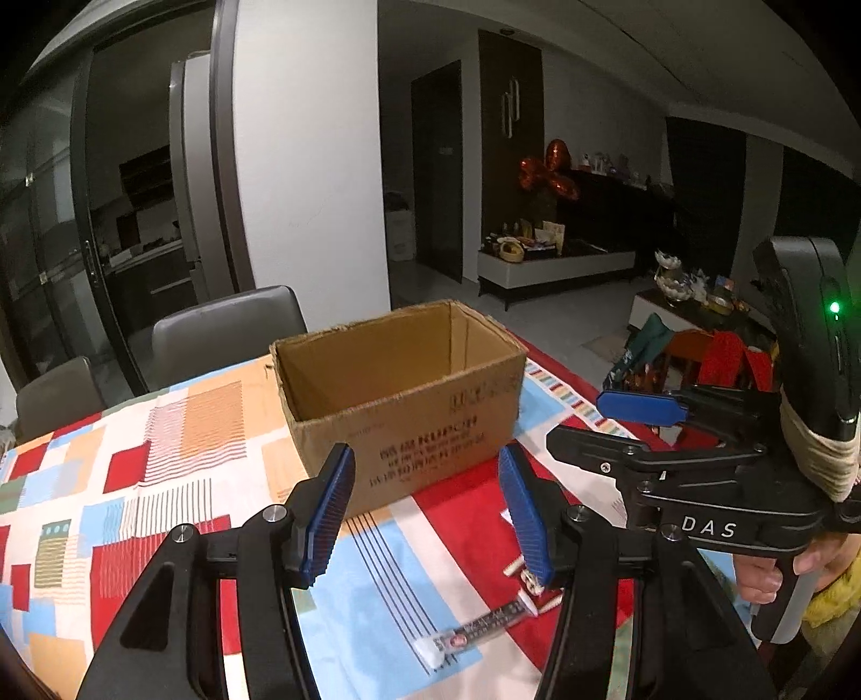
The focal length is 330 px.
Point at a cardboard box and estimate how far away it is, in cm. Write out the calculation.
Location: (357, 382)
Edges: (387, 314), (430, 483)
Span in the image = sqrt((430 - 387)^2 + (483 - 314)^2) = 174 px
Real span ≈ 20.0 cm
Depth = focal length * real span / span in the image = 330 * 20.0 / 174 = 37.9 cm
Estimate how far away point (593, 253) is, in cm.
266.2
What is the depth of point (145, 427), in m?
0.426
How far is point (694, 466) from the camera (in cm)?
9.0
